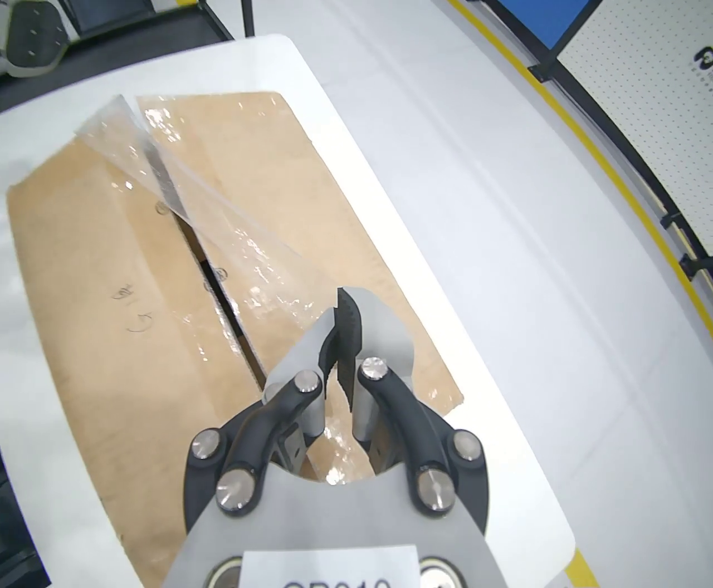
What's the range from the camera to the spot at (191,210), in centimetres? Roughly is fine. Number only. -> 19
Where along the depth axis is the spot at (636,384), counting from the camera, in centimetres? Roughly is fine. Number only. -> 105
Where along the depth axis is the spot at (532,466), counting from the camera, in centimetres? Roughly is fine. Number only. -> 35
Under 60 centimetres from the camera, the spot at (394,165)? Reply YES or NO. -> NO.
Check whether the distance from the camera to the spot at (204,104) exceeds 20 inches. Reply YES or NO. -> NO.
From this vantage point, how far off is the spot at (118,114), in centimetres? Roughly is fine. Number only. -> 20
